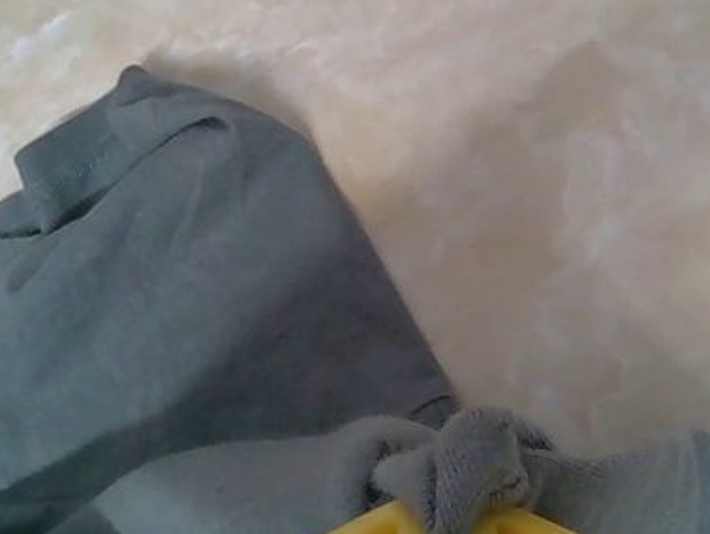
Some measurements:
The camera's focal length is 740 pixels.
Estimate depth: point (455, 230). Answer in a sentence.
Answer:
The estimated depth of point (455, 230) from the camera is 0.253 m.
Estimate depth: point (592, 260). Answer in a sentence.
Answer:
The estimated depth of point (592, 260) from the camera is 0.230 m.
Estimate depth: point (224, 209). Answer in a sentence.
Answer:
The estimated depth of point (224, 209) from the camera is 0.281 m.
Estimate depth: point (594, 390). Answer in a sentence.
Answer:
The estimated depth of point (594, 390) from the camera is 0.223 m.
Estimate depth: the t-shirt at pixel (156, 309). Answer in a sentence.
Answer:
The estimated depth of the t-shirt at pixel (156, 309) from the camera is 0.288 m.
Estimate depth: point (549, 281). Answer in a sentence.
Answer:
The estimated depth of point (549, 281) from the camera is 0.235 m.
